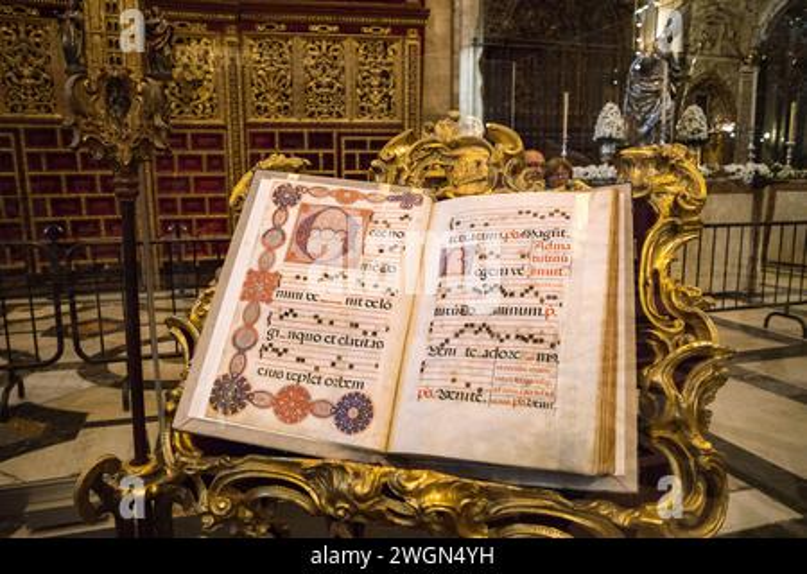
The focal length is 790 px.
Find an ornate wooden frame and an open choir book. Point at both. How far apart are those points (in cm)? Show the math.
Ornate wooden frame: pixel (468, 499), depth ≈ 169.7 cm
Open choir book: pixel (425, 330), depth ≈ 184.7 cm
Difference across the image ≈ 36.6 cm
Depth difference = 184.7 - 169.7 = 15.0 cm
Straight-line distance = √(difference across the image² + depth difference²) = √(36.6² + 15.0²) = 39.6 cm
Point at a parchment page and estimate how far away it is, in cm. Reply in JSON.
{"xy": [311, 318], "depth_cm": 190.0}
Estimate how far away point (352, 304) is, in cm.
189.8
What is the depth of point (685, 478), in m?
1.757
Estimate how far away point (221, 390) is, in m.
1.867
